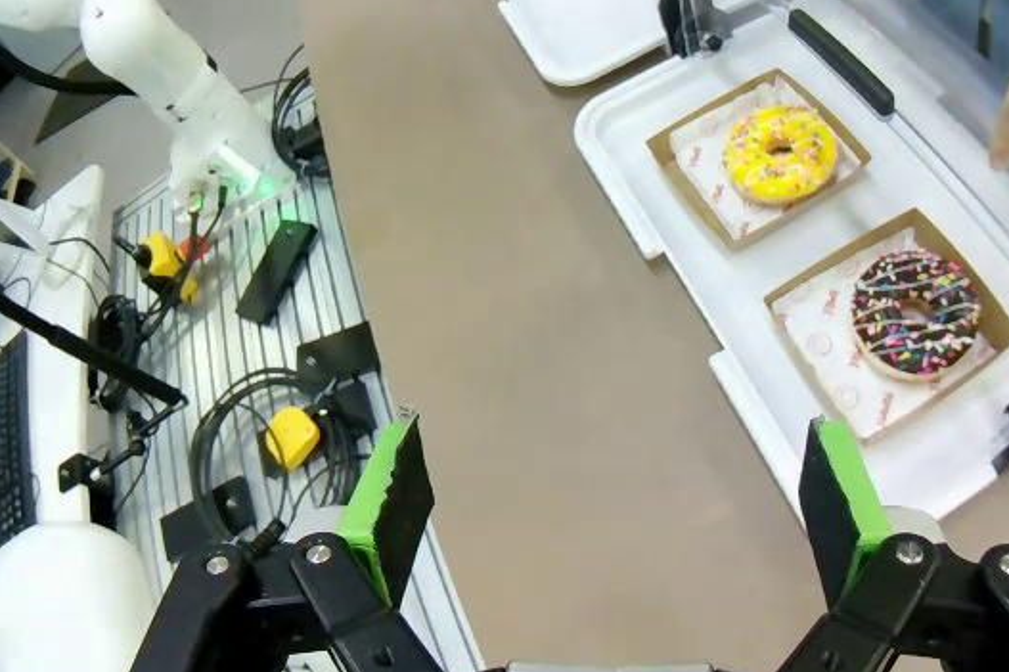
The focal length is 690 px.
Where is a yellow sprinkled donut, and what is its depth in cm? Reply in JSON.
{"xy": [782, 148], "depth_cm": 54.8}
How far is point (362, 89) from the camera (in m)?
0.789
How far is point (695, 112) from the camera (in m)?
0.594
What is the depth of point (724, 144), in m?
0.585
